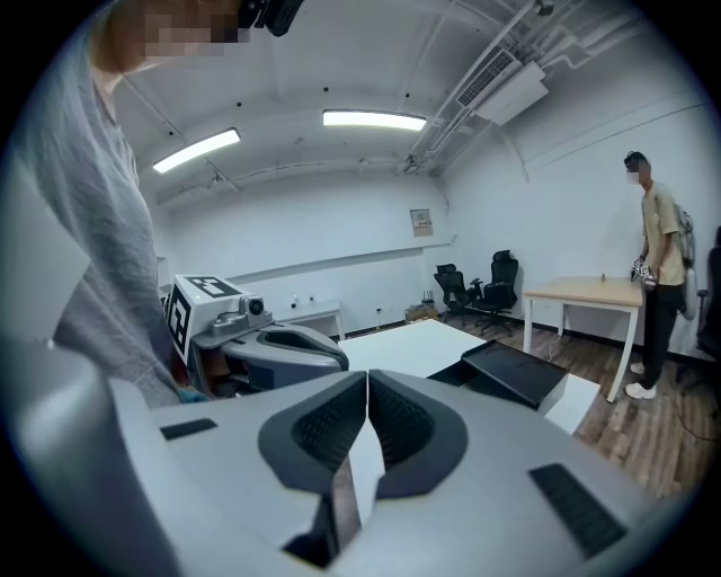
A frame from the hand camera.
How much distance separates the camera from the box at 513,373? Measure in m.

0.290 meters

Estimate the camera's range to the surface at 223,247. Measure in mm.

2477 millimeters

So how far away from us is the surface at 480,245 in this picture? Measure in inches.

100.4 inches

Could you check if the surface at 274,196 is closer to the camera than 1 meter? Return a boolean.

false

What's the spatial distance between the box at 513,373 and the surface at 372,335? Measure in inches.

29.6 inches

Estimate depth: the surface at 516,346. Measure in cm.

155.3 centimeters

